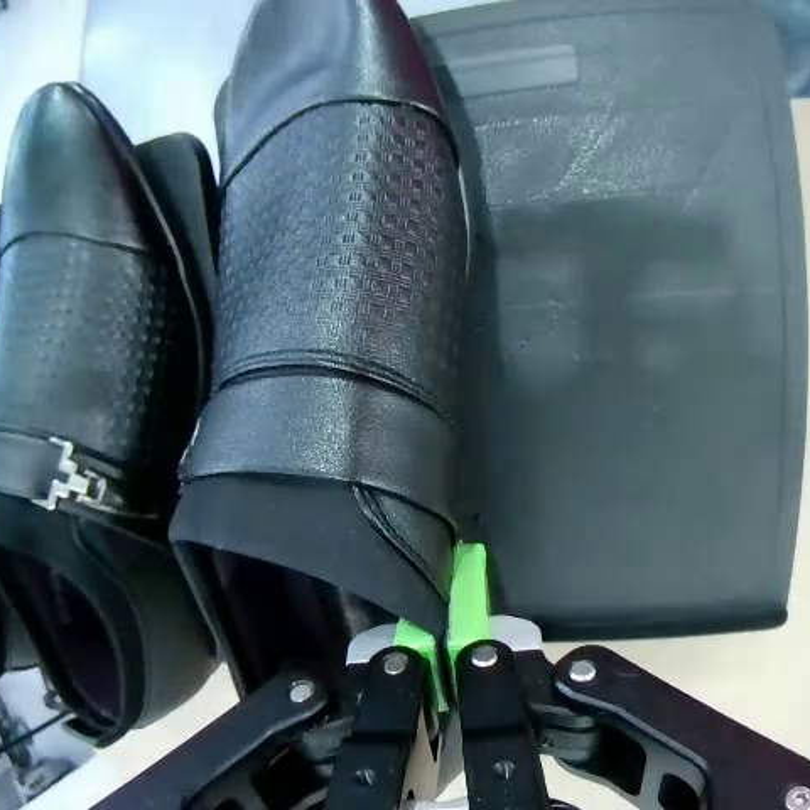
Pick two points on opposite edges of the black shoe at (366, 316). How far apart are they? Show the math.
Physical size ~ 6.0 cm
Edges: (215, 299), (461, 327)
Size in pixels = sqrt((461 - 215)**2 + (327 - 299)**2) = 248 px
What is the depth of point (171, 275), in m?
0.212
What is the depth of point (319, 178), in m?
0.133
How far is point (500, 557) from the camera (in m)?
0.248
